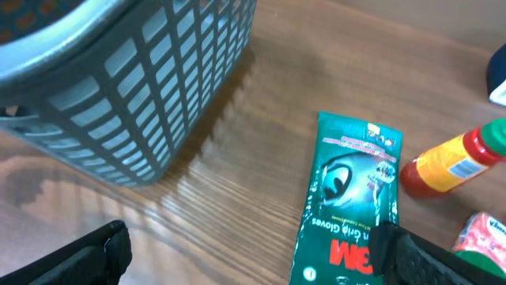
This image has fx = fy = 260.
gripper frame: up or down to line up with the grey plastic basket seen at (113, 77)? Up
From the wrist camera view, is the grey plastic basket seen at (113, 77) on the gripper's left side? Yes
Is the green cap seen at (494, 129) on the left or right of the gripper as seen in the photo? Right
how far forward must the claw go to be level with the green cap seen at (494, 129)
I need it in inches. 6.9 in
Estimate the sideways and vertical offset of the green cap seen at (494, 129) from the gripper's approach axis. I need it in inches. Right: 10.0 in and down: 1.3 in
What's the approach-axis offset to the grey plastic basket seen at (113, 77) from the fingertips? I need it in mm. 95 mm
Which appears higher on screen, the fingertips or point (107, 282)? The fingertips
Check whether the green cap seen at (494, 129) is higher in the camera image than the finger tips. Yes
